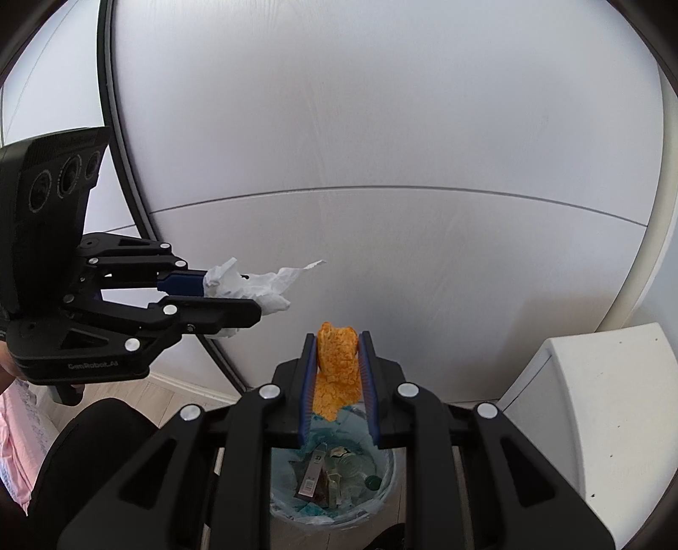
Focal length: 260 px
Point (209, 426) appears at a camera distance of 0.065 metres.
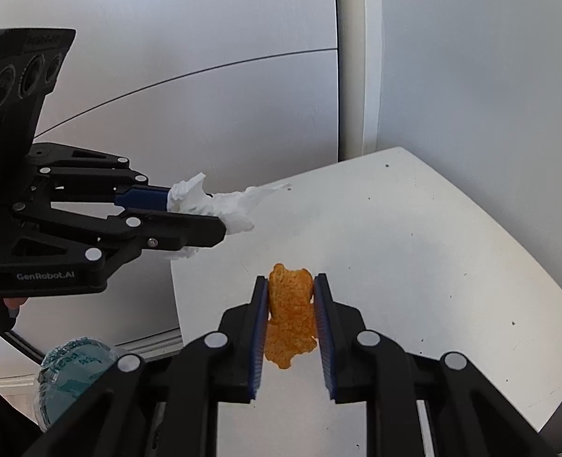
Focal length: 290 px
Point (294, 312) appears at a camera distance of 0.122 metres.
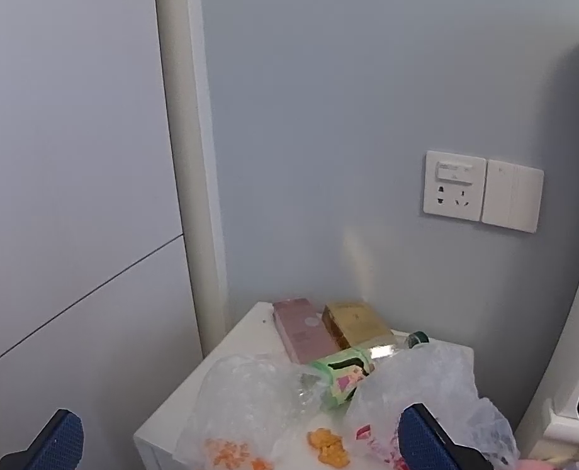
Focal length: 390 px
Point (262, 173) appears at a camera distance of 0.620 metres.
